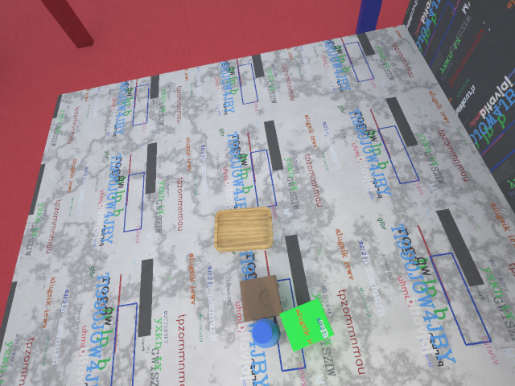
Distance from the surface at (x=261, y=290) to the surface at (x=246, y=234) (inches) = 5
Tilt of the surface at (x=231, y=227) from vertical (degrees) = 90
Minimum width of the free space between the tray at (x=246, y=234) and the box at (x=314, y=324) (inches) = 5
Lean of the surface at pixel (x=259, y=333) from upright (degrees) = 90
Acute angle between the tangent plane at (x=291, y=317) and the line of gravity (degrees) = 90
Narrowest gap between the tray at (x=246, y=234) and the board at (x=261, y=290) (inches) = 2
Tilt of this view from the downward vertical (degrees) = 27
